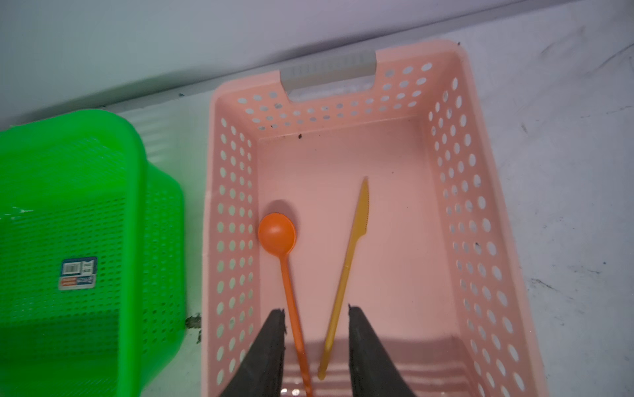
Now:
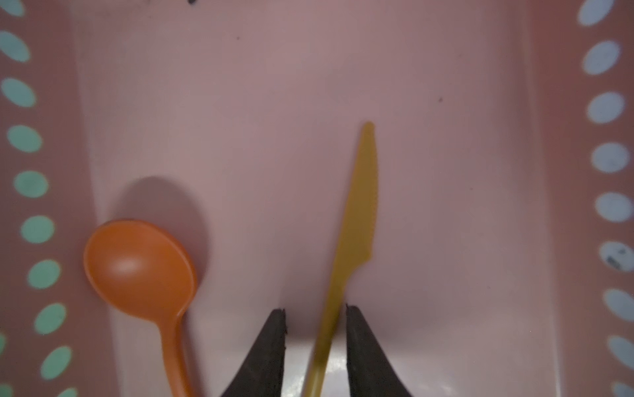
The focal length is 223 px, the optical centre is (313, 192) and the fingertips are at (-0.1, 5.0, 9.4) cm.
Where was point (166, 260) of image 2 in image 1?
[286, 230]
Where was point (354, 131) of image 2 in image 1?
[359, 181]
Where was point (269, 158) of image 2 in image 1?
[326, 192]
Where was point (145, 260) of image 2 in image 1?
[278, 229]
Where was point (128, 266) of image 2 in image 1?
[275, 230]
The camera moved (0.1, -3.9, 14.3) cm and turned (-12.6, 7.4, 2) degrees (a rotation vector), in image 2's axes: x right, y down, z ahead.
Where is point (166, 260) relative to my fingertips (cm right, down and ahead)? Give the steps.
In image 1: (286, 230)
Lens distortion: small
With the camera's turn undone = (286, 230) rotated by (12.6, -7.4, -2) degrees = (257, 182)
Shift in x = 257 - 166 = 91 px
Pixels from centre = 257 - 313 = -56 px
Depth = (focal length · move right - pixels from centre · move ahead) / shift = (223 · 0.1 - (-56) · 14.3) / 91 = (22.3 - (-800.8)) / 91 = 823.1 / 91 = 9.0 cm
Right of the camera ≈ -6.0 cm
Down from the camera ≈ 2.6 cm
From the fingertips = (right, down, depth) - fingertips = (-6.0, 2.6, 9.0) - (-0.1, 5.0, 9.4) = (-5.9, -2.4, -0.4) cm
Between the fingers? no
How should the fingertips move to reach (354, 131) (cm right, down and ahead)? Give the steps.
In image 1: (359, 181)
Lens distortion: small, but non-square pixels can throw off triangulation
Depth by eye ≈ 9.1 cm
Right of the camera ≈ 1.7 cm
Down from the camera ≈ -2.3 cm
From the fingertips = (right, down, depth) - fingertips = (1.7, -2.3, 9.1) - (-0.1, 5.0, 9.4) = (1.8, -7.3, -0.3) cm
Between the fingers? no
